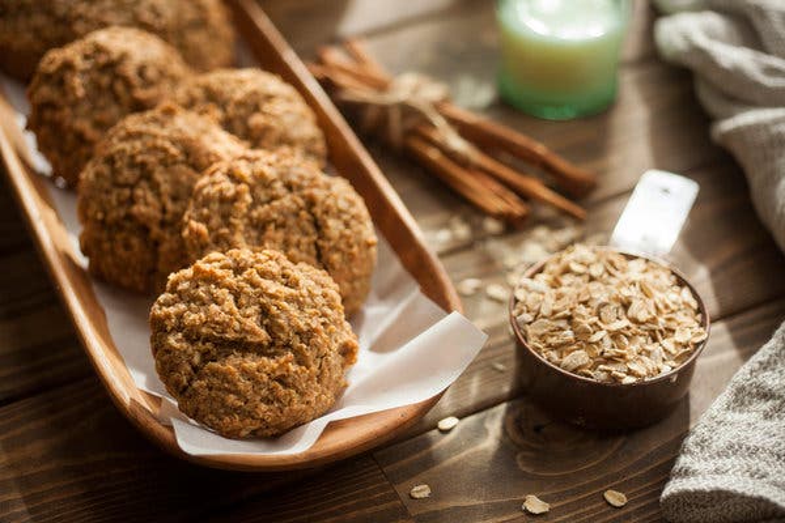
Prompt: how far the bundle of cinnamon stick at (450, 137) from the oatmeal cookie at (250, 341)
Write numbers in words.
Response: One hundred seventy-five millimetres

Prompt: Does the oatmeal cookie at (250, 341) fit in 100 millimetres of space side to side? Answer yes or no.
Response: Yes

Prompt: From the camera, how far is the bundle of cinnamon stick? Write numbers in words.
Response: Six hundred sixteen millimetres

Prompt: From where this photo was taken, how far away is the oatmeal cookie at (250, 341)? Write numbers in words.
Response: Four hundred seventy-two millimetres

